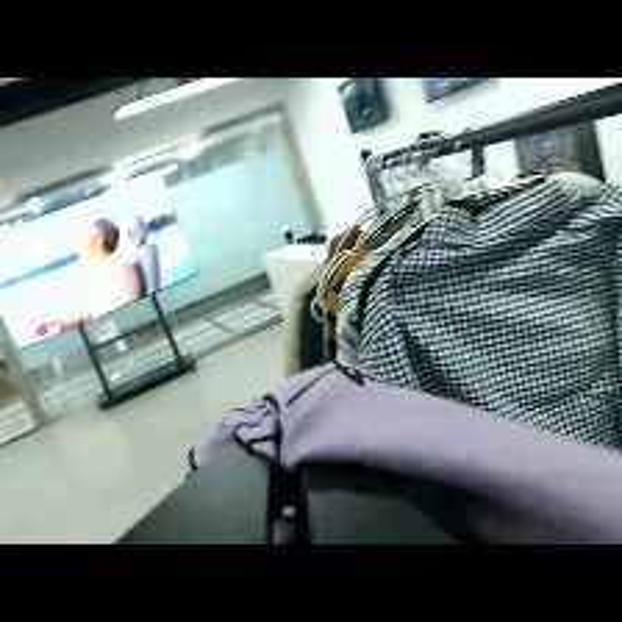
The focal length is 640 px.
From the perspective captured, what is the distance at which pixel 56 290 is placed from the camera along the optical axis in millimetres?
3324

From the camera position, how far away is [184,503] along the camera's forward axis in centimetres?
13.4

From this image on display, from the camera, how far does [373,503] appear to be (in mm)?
134

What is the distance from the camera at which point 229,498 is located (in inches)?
5.38

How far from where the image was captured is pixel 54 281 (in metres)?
3.316
